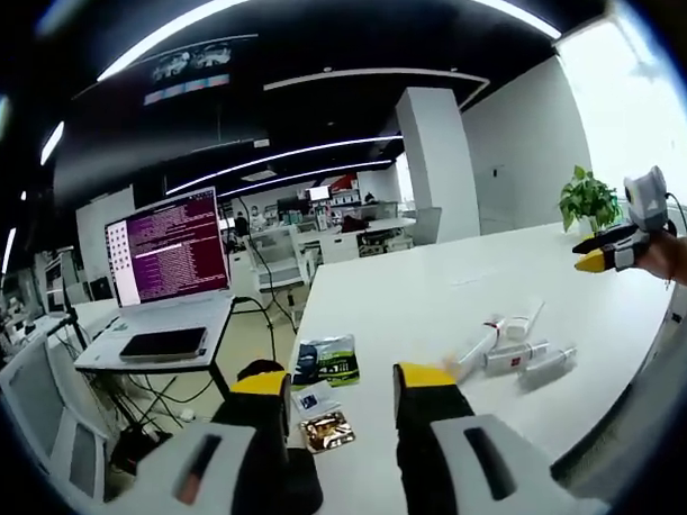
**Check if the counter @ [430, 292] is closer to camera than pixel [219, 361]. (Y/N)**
Y.

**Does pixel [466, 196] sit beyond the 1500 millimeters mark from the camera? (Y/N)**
Y.

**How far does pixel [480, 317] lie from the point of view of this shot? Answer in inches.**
17.8 inches.

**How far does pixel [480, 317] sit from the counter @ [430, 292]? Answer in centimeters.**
20.7 centimeters.

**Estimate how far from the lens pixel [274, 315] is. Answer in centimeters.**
261.0 centimeters.

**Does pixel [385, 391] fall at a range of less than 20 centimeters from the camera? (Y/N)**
N.

